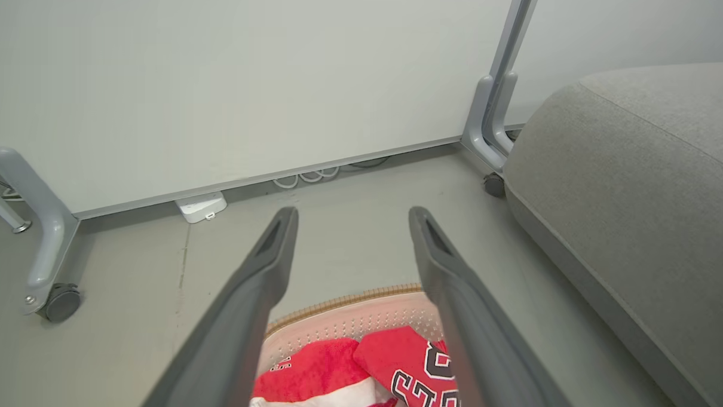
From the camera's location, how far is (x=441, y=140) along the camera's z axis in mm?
778

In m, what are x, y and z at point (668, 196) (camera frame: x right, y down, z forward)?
(0.368, -0.008, 0.334)

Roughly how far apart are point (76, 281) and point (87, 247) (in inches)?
3.42

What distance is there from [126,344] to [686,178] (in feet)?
2.689

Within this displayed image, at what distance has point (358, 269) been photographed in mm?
583

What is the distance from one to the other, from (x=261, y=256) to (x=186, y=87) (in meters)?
0.521

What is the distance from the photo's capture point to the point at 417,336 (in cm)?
40.4

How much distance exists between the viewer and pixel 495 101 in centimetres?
75.6

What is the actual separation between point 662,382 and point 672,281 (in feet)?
0.538

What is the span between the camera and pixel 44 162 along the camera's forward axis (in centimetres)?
47.7

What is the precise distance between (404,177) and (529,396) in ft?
2.467

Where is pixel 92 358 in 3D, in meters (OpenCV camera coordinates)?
(-0.430, 0.250, 0.451)

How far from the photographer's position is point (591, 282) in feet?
1.498

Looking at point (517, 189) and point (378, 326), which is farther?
point (517, 189)

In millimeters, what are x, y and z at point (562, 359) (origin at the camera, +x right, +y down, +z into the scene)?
(328, 255, 470)

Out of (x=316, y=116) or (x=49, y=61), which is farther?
(x=316, y=116)

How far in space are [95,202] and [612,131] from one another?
896mm

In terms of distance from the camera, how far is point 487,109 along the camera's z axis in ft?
2.539

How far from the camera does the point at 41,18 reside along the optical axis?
1.163 feet

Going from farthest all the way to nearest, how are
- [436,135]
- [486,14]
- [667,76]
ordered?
[436,135] > [486,14] > [667,76]

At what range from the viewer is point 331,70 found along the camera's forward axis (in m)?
0.547

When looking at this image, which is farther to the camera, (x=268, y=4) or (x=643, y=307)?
(x=268, y=4)

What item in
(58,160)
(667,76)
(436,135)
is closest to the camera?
(667,76)
